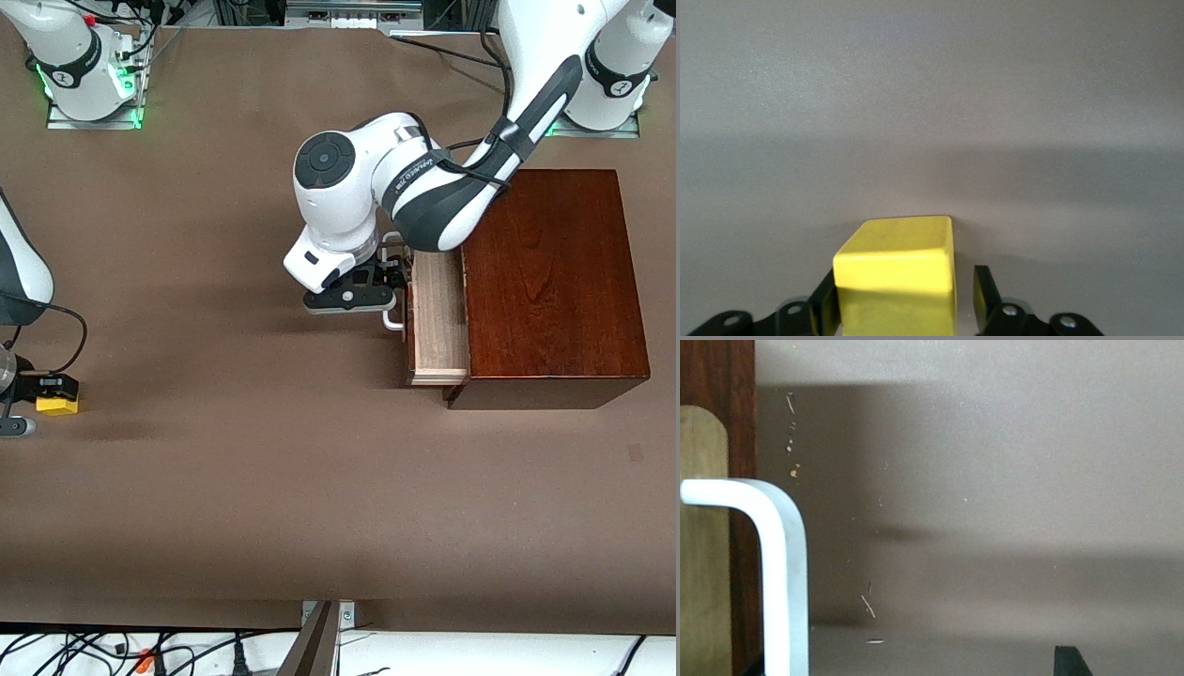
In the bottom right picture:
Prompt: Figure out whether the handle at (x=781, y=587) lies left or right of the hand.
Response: Relative to the end effector, the handle at (x=781, y=587) falls on the left.

